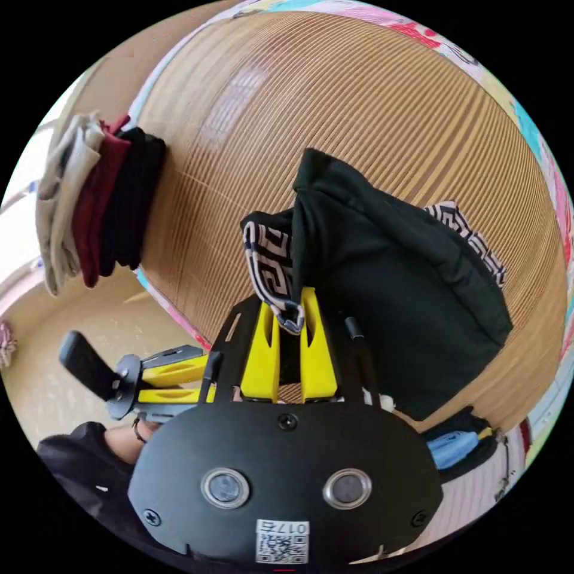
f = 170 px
How far away does point (399, 195) sit from the point where this was shot? Roughly is fine. 13 centimetres
Is the camera more than 100 centimetres away from point (155, 289)? Return a boolean. false
So which is further, point (252, 430) or point (258, 149)? point (258, 149)
Work out which of point (324, 149) and point (371, 417) is closer to the camera. point (371, 417)
Now find how far point (371, 417) is from point (252, 430). Roughly is fine. 4 centimetres
Please tell me the depth of point (259, 421) as seen from the camera. Roughly is fine. 4 centimetres
Quick check: how far is point (155, 289) from point (399, 195)? Roughly is fine. 60 centimetres
